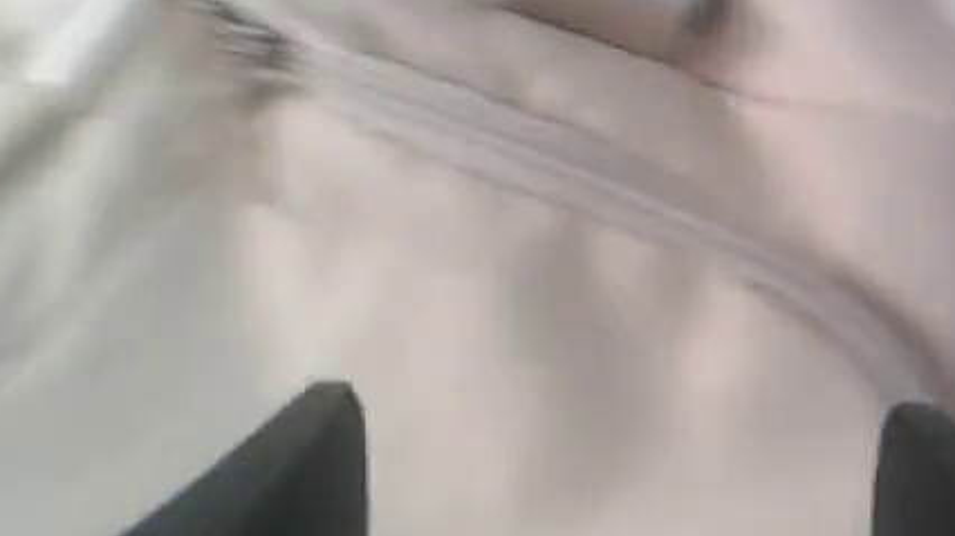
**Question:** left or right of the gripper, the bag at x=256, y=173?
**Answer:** Left, as far as I can tell.

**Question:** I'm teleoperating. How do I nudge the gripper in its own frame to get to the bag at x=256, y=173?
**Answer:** You'd move 9.8 cm left, 3.1 cm down and 18.3 cm forward.

